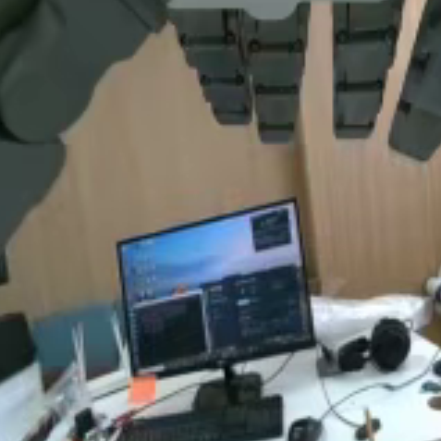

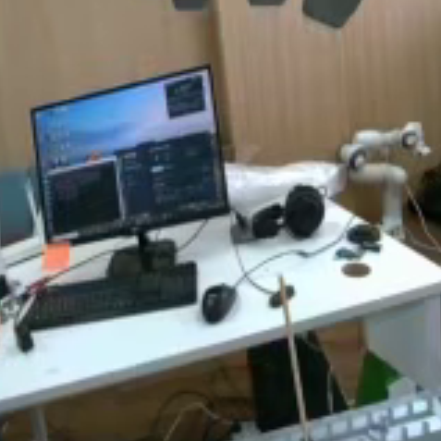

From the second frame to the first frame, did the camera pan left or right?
left
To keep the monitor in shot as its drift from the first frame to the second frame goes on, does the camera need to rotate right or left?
left
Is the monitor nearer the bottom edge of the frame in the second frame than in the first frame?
no
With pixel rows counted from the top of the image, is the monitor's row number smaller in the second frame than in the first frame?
yes
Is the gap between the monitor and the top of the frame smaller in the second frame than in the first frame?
yes
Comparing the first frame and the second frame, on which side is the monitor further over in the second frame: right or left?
left
